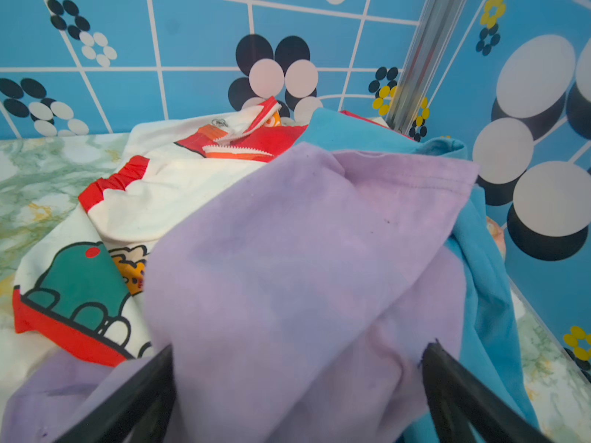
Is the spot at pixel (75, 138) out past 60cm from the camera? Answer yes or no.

no

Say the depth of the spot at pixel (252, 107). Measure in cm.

about 39.0cm

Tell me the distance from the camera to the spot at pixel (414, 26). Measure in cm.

about 36.5cm

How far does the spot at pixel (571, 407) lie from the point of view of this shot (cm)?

about 19.7cm

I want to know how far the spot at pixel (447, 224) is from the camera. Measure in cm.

about 13.1cm

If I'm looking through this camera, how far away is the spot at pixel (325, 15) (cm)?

about 33.6cm

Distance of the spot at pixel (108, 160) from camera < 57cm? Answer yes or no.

yes

